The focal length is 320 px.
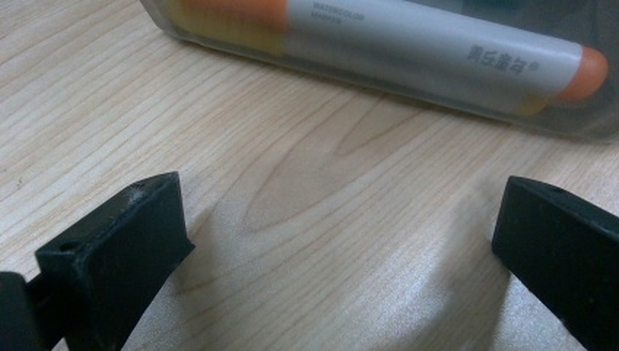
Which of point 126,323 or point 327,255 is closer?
point 126,323

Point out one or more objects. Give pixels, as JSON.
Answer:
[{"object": "clear marker box", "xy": [380, 69]}]

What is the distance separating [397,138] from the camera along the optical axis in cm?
11.5

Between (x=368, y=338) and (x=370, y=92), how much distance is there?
0.086 m

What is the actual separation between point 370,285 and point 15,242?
110 mm

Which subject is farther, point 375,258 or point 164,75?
point 164,75

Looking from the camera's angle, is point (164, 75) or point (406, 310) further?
point (164, 75)

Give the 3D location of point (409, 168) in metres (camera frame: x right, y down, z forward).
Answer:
(0.035, -0.002, 0.111)

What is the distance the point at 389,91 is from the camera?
0.391ft

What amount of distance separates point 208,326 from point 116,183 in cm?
5.7

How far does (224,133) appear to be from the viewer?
0.115 meters

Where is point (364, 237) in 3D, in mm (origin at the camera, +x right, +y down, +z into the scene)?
(17, 20, 100)

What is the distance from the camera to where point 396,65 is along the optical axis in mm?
106

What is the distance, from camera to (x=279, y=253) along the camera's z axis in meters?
0.098

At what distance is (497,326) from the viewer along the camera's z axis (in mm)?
90

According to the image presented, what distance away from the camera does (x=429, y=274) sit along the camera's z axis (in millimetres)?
96

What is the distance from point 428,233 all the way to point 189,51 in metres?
0.116

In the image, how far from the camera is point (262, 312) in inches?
3.58
